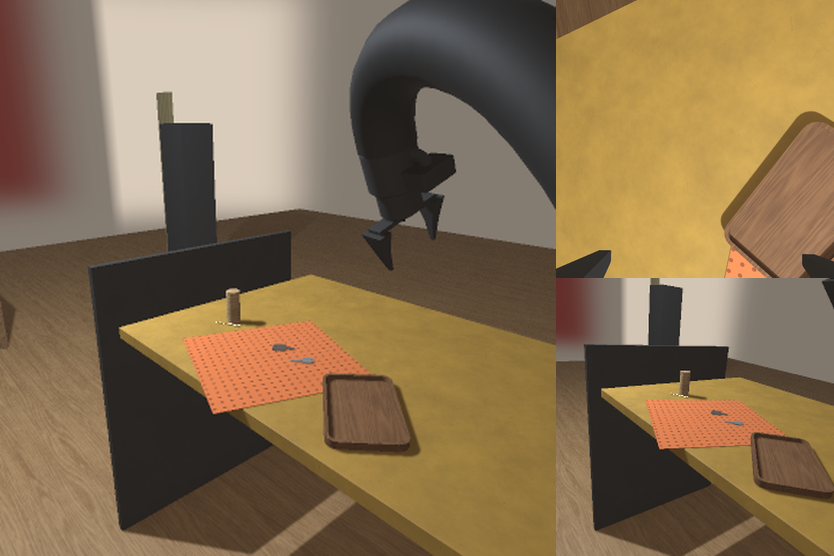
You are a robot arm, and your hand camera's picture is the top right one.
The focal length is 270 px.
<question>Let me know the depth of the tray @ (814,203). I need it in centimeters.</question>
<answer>34 cm.</answer>
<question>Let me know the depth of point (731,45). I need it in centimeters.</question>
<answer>37 cm.</answer>
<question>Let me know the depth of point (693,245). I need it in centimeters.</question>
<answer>41 cm.</answer>
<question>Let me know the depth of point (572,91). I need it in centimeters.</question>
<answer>49 cm.</answer>
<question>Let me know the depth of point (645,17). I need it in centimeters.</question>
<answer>42 cm.</answer>
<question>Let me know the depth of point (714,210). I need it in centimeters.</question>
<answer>39 cm.</answer>
